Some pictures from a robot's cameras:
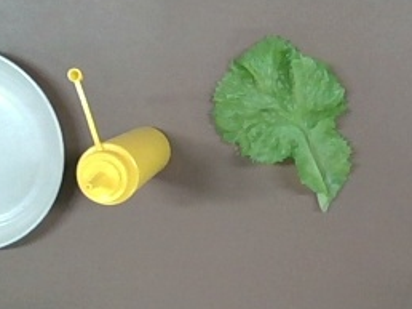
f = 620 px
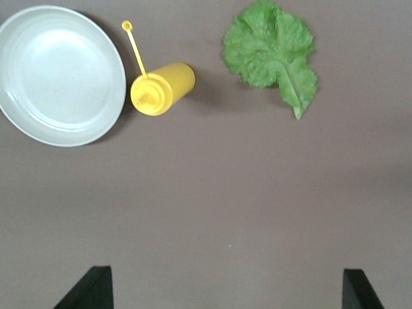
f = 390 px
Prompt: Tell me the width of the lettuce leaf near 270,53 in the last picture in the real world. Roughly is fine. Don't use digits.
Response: Fourteen centimetres

